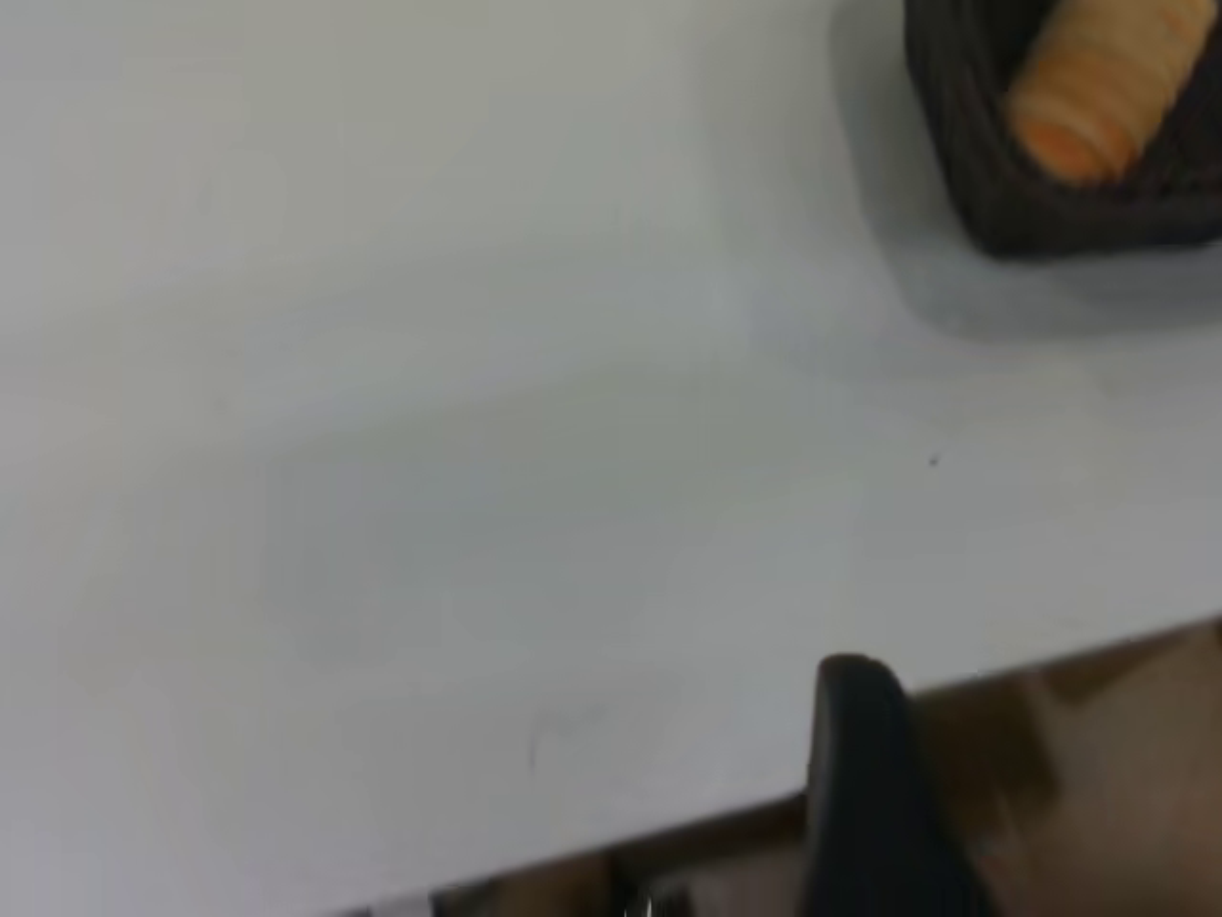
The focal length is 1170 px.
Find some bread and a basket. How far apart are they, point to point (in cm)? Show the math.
Bread: at (1110, 65), depth ≈ 46.3 cm
Basket: at (965, 46), depth ≈ 44.4 cm
Gap across the image ≈ 6.2 cm
Depth gap = 46.3 − 44.4 = 1.9 cm
Distance = √(gap across the image² + depth gap²) = √(6.2² + 1.9²) = 6.5 cm
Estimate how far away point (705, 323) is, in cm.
49.6
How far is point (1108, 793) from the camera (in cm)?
118.2
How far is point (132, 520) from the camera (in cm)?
46.0
